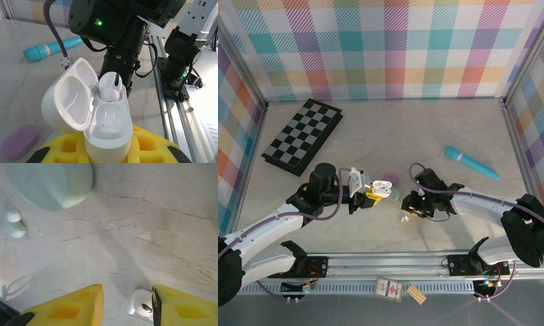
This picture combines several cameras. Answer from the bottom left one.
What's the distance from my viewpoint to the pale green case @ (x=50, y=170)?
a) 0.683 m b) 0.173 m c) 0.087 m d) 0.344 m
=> c) 0.087 m
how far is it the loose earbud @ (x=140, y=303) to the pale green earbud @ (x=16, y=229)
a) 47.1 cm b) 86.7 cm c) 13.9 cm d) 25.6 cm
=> c) 13.9 cm
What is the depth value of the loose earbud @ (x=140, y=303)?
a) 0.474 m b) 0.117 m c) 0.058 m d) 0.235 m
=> b) 0.117 m
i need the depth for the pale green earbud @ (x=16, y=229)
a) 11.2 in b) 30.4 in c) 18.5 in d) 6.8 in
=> d) 6.8 in
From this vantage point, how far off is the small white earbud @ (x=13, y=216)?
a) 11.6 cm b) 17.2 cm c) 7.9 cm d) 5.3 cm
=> b) 17.2 cm
